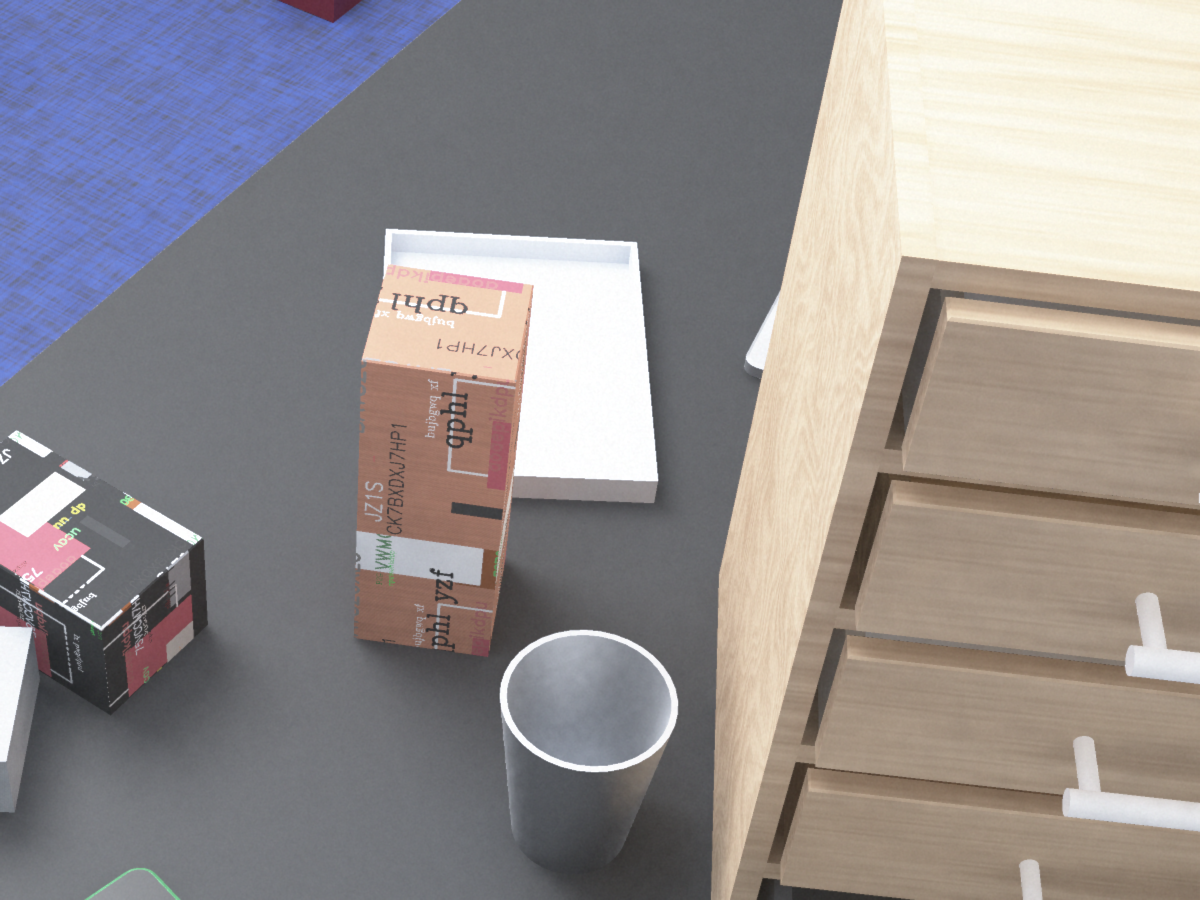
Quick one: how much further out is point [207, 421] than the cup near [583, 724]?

0.18 meters

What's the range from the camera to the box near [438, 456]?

0.98 meters

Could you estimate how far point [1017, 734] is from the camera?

0.80 meters

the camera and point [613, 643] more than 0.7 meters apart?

Yep

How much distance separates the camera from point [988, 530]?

0.72 meters

